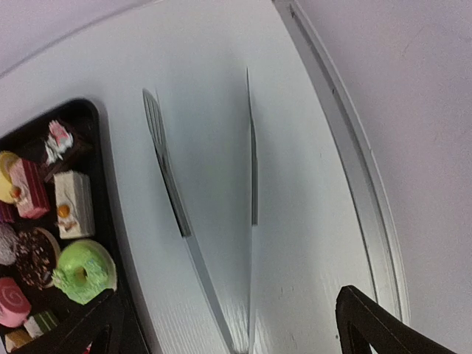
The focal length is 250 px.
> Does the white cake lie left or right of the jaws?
left
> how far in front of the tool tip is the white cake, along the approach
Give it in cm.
about 12.1 cm
